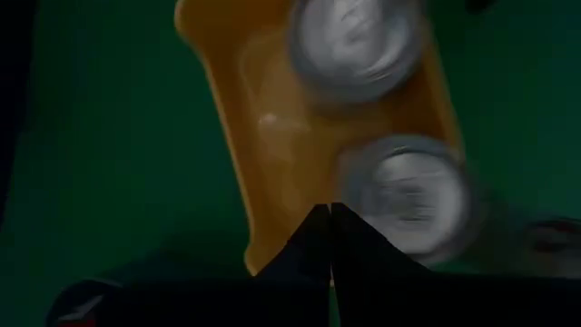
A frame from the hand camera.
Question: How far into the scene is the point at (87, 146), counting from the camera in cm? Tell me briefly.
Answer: 27.2 cm or so.

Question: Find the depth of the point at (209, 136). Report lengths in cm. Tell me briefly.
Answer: It's 26.4 cm away.

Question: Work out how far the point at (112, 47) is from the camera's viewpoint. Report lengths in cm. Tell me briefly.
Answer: The depth is 26.4 cm.

